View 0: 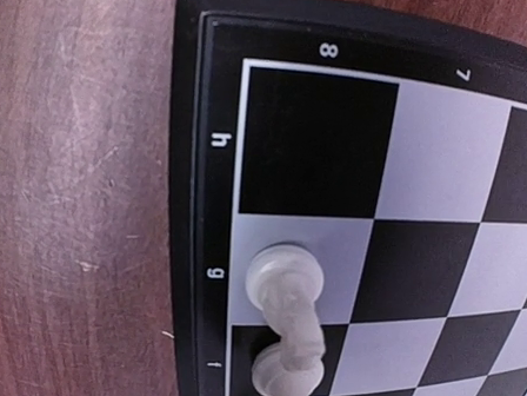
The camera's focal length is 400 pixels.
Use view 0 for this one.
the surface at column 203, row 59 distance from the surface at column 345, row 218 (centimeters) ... 4.6
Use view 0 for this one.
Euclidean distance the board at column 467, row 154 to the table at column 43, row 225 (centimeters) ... 11.2
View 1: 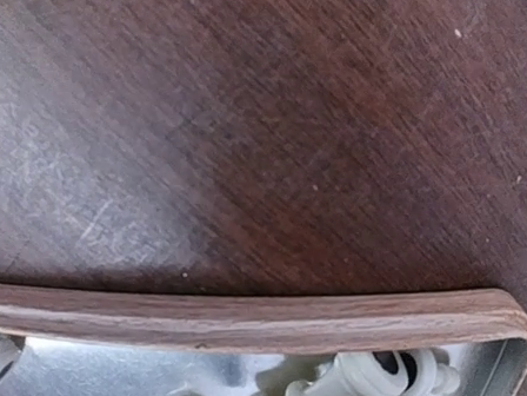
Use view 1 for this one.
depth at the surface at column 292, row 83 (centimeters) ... 7.3
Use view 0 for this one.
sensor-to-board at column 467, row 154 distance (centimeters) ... 8.6
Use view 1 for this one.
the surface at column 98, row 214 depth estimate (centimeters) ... 8.2
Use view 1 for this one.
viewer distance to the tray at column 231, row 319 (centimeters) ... 8.2
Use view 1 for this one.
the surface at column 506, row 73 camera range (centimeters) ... 7.1
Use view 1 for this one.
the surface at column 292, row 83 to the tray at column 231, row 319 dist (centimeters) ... 4.9
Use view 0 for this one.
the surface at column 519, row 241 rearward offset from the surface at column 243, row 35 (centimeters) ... 2.6
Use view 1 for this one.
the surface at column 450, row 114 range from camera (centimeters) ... 7.4
